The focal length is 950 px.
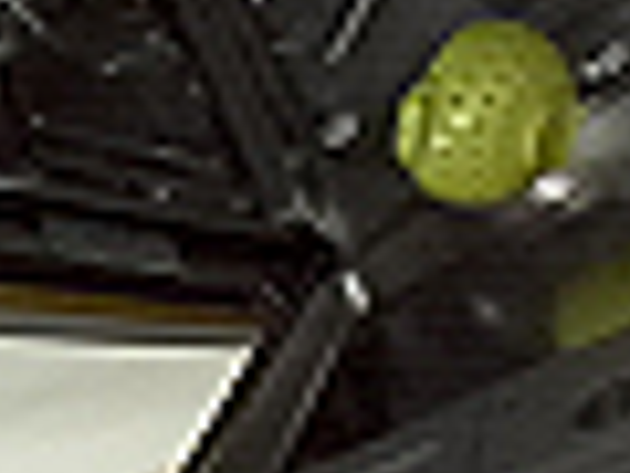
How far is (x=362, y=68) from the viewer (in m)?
0.829

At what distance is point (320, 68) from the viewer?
842 mm

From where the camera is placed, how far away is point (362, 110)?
825 mm

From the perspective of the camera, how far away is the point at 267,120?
0.824m

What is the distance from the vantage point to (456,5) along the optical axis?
0.780 metres

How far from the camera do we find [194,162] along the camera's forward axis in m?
0.753

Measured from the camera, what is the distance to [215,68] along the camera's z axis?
32.49 inches

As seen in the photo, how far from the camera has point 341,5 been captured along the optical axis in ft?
2.724
